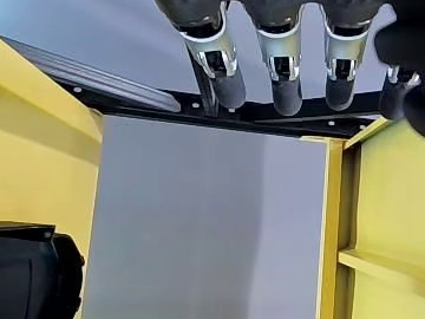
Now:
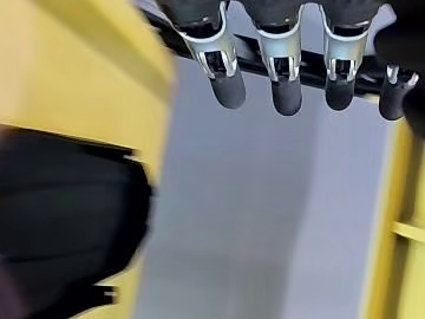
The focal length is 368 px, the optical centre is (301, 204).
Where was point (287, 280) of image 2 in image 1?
[244, 316]
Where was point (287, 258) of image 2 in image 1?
[242, 293]
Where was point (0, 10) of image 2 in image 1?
out of view
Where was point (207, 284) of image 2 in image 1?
out of view
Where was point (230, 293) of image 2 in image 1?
out of view
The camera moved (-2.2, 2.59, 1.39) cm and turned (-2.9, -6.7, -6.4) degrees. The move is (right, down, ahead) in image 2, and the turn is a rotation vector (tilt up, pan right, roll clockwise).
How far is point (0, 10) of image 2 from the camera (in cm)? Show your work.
In image 1: out of view, so can't triangulate
Depth by eye: about 19.4 cm
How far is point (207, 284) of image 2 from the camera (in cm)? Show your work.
In image 1: out of view, so can't triangulate
Depth by eye: about 80.3 cm
